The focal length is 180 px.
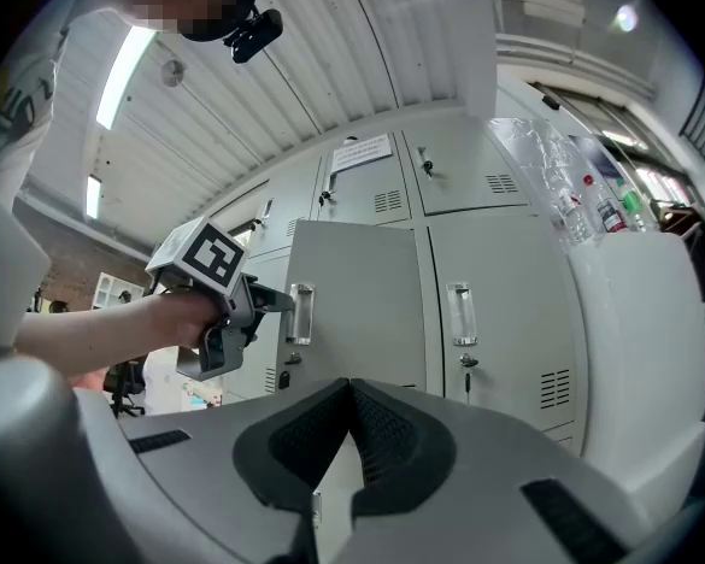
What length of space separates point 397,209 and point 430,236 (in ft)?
0.38

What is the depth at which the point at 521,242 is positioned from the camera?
28.0 cm

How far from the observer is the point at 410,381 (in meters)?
0.28

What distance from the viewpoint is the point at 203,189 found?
1811mm

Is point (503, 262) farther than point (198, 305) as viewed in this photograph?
Yes

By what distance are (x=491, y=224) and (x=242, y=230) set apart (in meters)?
2.52

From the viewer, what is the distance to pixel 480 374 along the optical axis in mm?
243

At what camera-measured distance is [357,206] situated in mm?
475

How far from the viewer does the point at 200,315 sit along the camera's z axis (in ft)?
0.52

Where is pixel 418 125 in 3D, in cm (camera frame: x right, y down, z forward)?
(23.0, -55.1, 50.9)

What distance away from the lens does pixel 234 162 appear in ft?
5.21

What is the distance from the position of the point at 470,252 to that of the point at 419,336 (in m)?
0.19

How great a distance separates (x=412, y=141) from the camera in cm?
48.8

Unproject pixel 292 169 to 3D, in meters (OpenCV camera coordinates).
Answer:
(-0.264, -0.495, 0.710)

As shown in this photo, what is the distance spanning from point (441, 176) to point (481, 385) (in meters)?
0.47

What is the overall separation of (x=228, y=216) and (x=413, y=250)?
94.31 inches

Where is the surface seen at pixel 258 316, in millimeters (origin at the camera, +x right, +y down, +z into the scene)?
(-121, 44, 218)

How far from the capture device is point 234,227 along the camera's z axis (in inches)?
83.65

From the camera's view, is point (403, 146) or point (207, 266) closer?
point (207, 266)

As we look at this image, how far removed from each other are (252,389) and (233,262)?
416mm

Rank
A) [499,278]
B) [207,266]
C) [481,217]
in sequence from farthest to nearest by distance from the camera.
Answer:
[481,217] > [499,278] > [207,266]

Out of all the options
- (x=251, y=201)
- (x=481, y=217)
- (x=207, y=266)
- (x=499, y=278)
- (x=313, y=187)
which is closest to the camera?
(x=207, y=266)

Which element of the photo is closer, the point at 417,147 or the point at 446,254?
the point at 446,254
